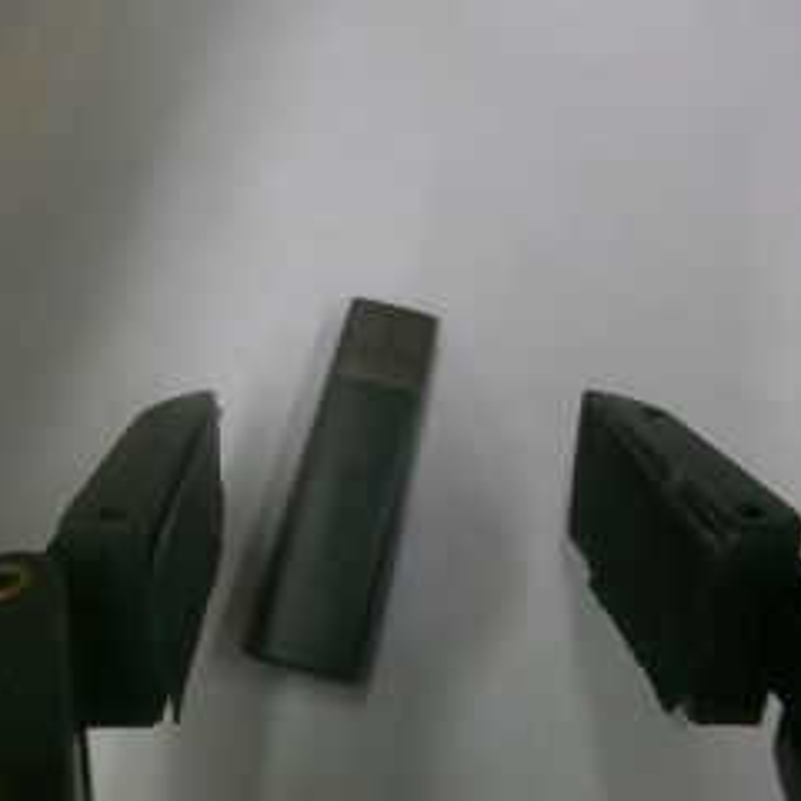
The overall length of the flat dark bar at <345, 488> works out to 6 cm.
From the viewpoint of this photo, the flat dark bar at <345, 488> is 11 cm away.
